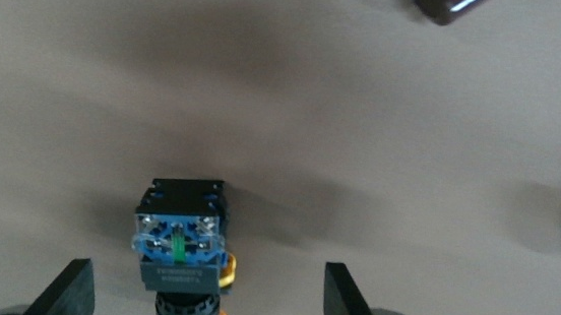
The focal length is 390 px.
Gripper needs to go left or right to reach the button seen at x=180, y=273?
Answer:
left
